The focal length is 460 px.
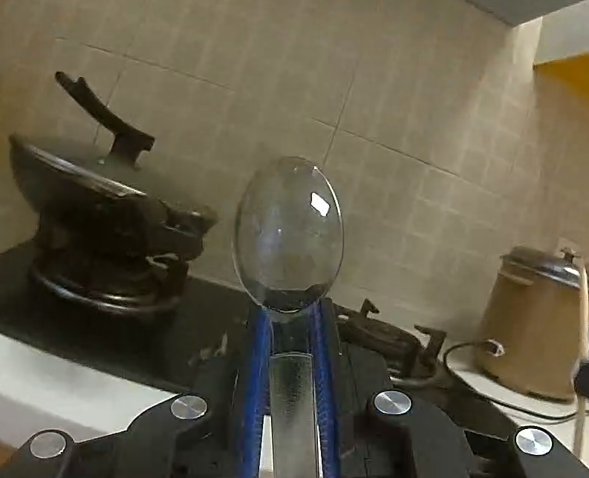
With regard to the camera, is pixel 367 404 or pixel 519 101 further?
pixel 519 101

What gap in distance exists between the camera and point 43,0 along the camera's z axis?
2.415 ft

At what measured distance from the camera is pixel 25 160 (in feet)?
1.499

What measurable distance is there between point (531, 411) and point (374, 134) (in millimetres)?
612

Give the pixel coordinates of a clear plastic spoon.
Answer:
[289, 234]

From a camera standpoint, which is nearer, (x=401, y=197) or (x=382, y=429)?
(x=382, y=429)

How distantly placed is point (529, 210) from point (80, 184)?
989 mm

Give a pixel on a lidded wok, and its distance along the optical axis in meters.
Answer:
[100, 189], 0.444 meters

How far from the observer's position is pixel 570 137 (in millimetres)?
1011

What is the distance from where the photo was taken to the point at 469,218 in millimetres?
988

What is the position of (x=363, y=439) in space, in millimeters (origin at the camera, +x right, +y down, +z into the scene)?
(13, 37, 79)

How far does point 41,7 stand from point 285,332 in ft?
3.083

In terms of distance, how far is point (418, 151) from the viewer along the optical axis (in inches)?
36.96

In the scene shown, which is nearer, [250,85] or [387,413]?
[387,413]

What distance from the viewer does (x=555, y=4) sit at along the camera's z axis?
2.492 feet

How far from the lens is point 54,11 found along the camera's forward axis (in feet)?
2.449

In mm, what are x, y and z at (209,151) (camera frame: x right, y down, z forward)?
(-165, -167, 860)

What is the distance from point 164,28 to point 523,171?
2.850 feet

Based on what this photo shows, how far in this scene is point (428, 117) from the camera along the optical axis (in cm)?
93.0
